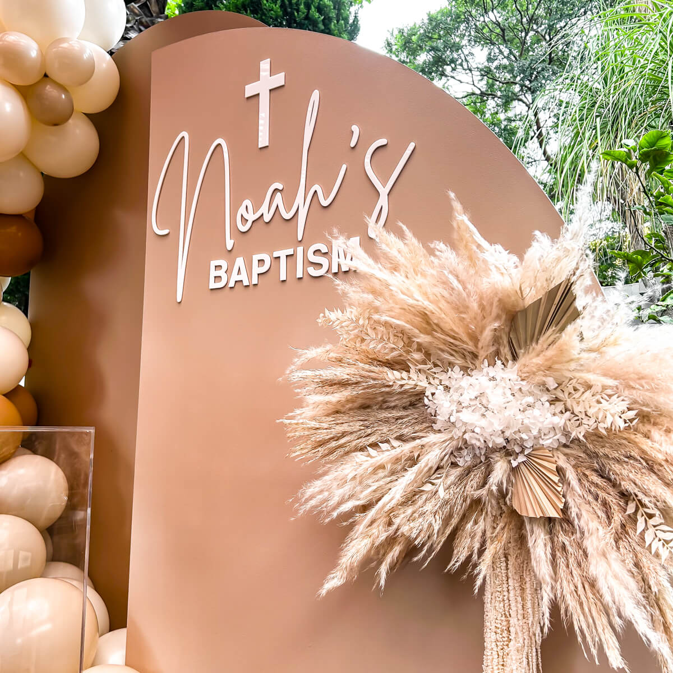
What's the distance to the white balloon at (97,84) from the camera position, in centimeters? 247.8 cm
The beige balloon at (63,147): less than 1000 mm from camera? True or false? false
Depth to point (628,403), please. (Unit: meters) 1.484 m
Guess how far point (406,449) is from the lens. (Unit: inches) 62.6 in
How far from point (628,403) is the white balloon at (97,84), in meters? 1.903 m
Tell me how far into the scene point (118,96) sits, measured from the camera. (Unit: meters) 2.622 m
